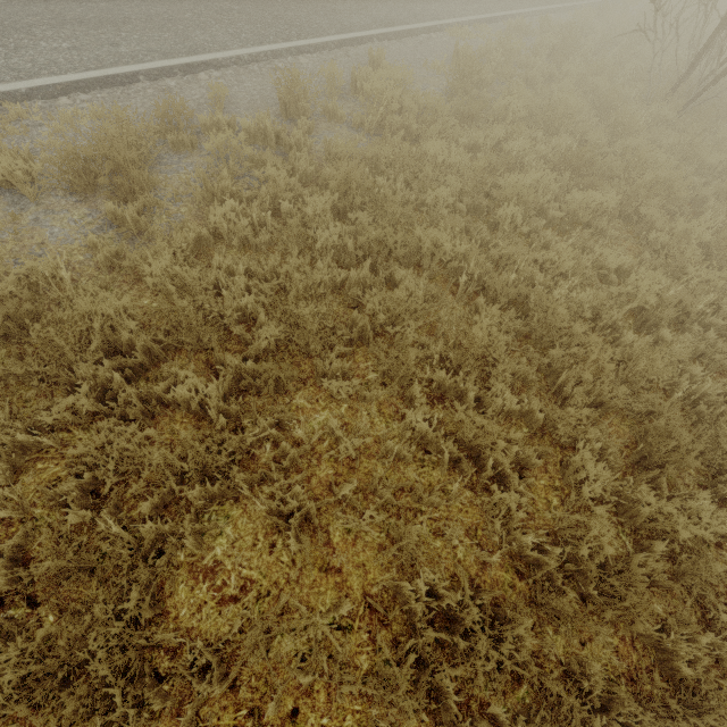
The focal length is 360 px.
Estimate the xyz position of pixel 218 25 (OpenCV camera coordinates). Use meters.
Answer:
(-3.05, -7.13, 7.66)

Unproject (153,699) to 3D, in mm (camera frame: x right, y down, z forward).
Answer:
(-1306, 2092, 2266)

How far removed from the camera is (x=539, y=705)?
8.20ft

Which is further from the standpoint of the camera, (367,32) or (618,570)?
(367,32)

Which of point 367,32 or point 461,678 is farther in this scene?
point 367,32

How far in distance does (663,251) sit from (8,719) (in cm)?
806

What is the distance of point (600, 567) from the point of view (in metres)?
2.99

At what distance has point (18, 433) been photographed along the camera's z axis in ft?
8.77

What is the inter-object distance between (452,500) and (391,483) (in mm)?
537

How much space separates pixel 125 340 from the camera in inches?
130

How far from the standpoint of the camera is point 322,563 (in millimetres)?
2797

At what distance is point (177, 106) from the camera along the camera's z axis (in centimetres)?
500

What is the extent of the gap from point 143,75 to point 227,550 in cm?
776

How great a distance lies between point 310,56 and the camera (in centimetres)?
795

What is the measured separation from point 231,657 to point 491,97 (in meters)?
10.1

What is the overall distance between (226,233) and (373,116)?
3785 mm

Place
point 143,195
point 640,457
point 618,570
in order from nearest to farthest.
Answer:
point 618,570
point 640,457
point 143,195

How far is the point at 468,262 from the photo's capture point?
4539 mm

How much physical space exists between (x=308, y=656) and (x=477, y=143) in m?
7.68

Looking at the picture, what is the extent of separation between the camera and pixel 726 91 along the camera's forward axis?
10102 millimetres

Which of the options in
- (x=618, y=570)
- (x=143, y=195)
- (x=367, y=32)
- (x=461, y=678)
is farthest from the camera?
(x=367, y=32)

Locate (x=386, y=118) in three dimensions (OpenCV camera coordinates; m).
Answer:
(0.41, -4.29, 6.37)

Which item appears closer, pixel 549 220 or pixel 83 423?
pixel 83 423
